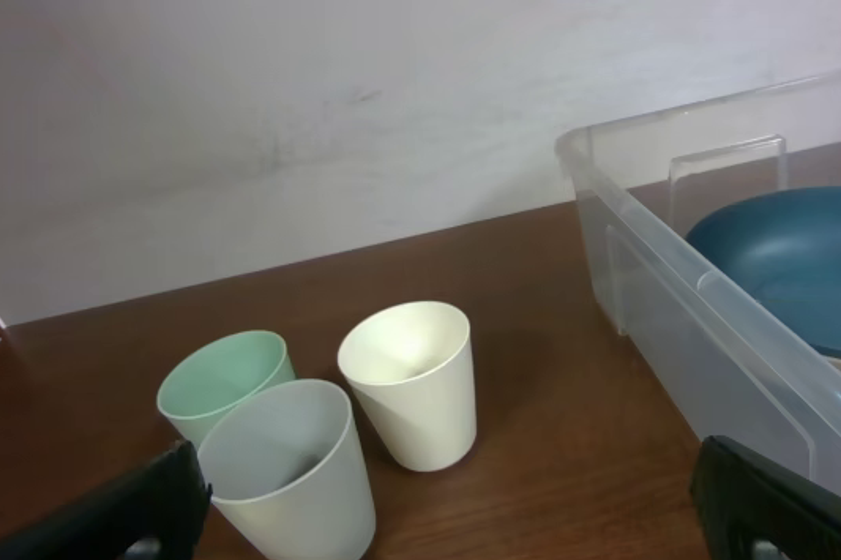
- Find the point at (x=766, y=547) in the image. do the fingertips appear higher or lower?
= Higher.
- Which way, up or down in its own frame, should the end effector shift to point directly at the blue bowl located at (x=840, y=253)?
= down
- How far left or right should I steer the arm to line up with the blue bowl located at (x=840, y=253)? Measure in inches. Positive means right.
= 11
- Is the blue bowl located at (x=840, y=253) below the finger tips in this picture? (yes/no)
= No.
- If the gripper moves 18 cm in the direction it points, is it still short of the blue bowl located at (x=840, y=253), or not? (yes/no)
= Yes.
